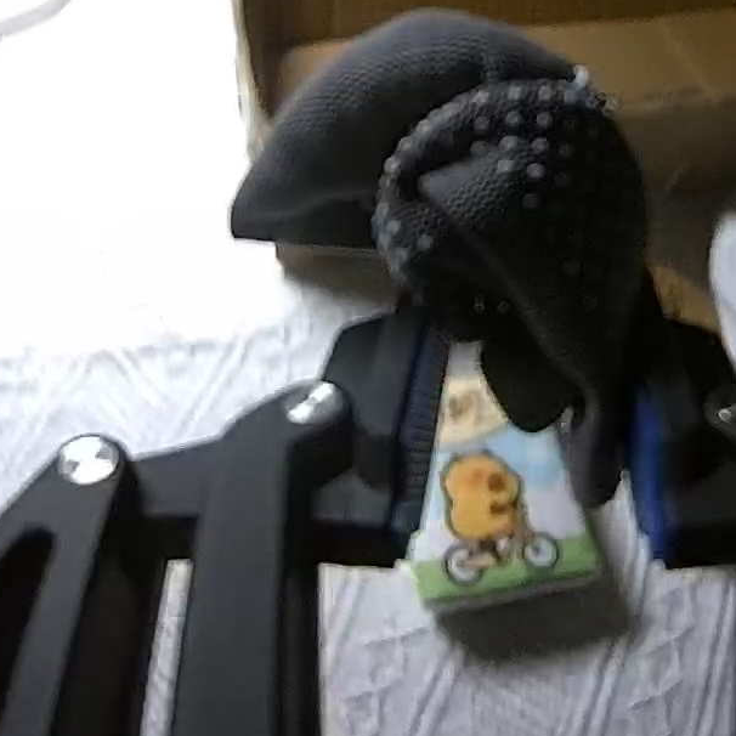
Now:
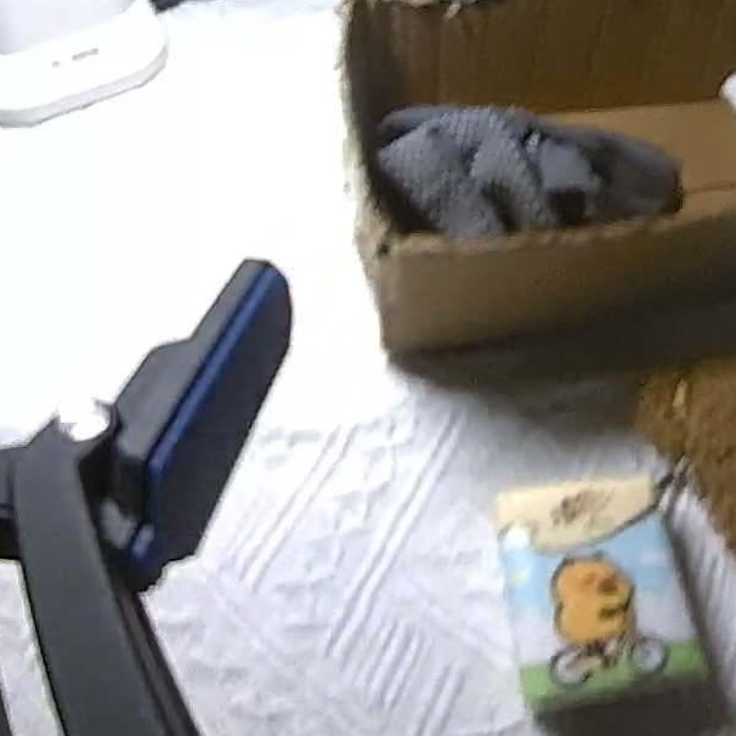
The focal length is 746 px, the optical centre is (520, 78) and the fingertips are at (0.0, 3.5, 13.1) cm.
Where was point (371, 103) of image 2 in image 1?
[265, 23]
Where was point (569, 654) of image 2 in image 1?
[461, 550]
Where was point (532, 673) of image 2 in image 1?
[427, 571]
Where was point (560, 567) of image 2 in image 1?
[449, 464]
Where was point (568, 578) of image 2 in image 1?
[457, 474]
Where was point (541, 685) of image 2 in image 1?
[436, 583]
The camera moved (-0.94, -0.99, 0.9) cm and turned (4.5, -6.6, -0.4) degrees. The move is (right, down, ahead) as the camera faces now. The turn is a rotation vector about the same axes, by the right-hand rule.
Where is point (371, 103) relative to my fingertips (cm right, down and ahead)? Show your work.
Same point in image 1: (265, 23)
Lens distortion: too large to triangulate
Estimated depth ~ 30.2 cm
Right of the camera = (x - centre x) * depth / focal length = (371 - 520) * 30.2 / 746 = -6.0 cm
Down from the camera = (y - centre y) * depth / focal length = (103 - 78) * 30.2 / 746 = 1.0 cm
Offset = (right, down, depth) - fingertips = (-6.0, 1.0, 30.2) - (0.0, 3.5, 13.1) = (-6.0, -2.5, 17.1) cm
Between the fingers? no
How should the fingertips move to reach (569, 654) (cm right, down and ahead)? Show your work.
Same point in image 1: (461, 550)
Lens distortion: too large to triangulate
Estimated depth ~ 14.0 cm
Right of the camera ~ 1.2 cm
Down from the camera ~ 13.9 cm
Offset = (right, down, depth) - fingertips = (1.2, 13.9, 14.0) - (0.0, 3.5, 13.1) = (1.2, 10.4, 0.9) cm
Between the fingers? no
